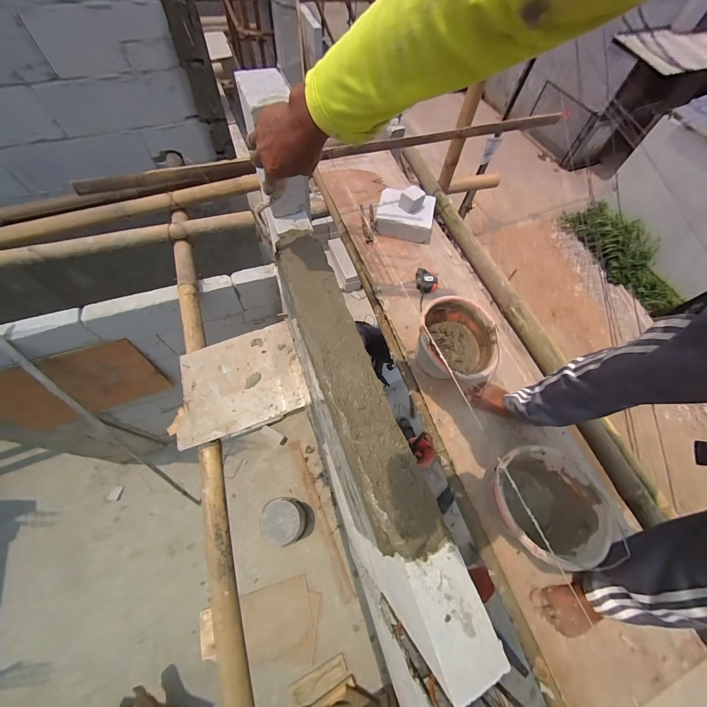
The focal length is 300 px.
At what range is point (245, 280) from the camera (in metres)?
1.34

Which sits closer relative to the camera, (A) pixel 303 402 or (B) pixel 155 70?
(A) pixel 303 402

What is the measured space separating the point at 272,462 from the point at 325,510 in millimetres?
601

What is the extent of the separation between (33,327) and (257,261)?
1550 mm

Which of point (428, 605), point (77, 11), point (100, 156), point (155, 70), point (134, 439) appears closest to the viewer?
point (428, 605)

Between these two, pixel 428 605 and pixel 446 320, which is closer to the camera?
pixel 428 605

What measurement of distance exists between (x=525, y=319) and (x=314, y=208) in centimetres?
103.4

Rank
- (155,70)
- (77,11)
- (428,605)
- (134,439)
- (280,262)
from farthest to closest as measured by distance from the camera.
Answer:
(134,439)
(155,70)
(77,11)
(280,262)
(428,605)

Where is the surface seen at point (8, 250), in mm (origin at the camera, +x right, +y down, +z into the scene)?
(-1379, -413, 1194)

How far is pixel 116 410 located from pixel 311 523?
1.68m

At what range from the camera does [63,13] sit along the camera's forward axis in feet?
3.80

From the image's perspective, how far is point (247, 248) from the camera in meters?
2.37

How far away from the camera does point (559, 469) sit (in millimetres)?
743

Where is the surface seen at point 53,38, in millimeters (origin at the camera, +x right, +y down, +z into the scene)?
(-1202, -1261, 1196)

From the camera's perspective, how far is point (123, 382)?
63.33 inches

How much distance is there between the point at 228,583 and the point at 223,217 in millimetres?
1331

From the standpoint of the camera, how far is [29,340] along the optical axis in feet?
3.95

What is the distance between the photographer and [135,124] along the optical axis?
147.8 centimetres

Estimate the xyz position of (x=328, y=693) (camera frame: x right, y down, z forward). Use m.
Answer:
(-0.160, 2.183, 1.922)

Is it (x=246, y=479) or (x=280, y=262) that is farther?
(x=246, y=479)

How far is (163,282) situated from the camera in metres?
2.27

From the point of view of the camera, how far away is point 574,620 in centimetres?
71.5

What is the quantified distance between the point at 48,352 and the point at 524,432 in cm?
187.3
